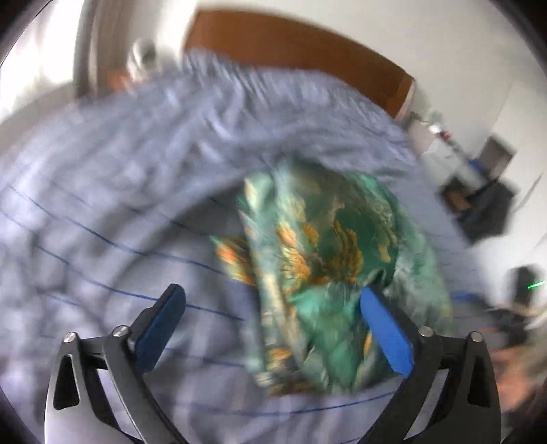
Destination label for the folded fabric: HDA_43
Depth-wise, the grey-blue checked bedspread at 113,212 or the wooden headboard at 294,48: which comes first?
Going with the grey-blue checked bedspread.
Estimate the true distance between the wooden headboard at 294,48 and the grey-blue checked bedspread at 113,212. A rough figure will do.
It comes to 1547mm.
How far away from the viewer does the spot at 384,318 sit? A rough figure will do.
Roughly 77mm.
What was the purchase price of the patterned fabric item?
The photo cannot show its price.
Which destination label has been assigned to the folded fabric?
The assigned destination label is HDA_43.
Out of the spot at 306,64 and the spot at 308,153, which one is the farther away?
The spot at 306,64 is the farther one.
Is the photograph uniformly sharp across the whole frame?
No, much of the image is blurred, particularly towards the left and right edges.
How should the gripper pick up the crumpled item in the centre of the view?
Pinch a raised fold gently.
